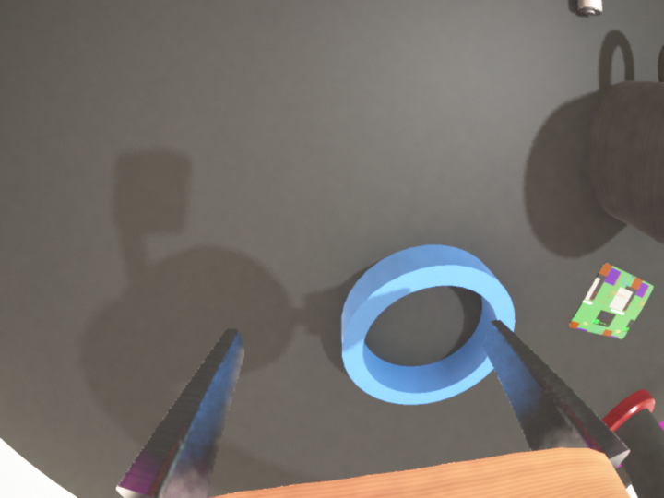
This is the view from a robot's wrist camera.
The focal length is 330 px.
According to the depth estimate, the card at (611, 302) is 18.4cm from the camera.
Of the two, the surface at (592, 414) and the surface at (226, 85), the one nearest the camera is the surface at (592, 414).
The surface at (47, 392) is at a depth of 24.2cm.
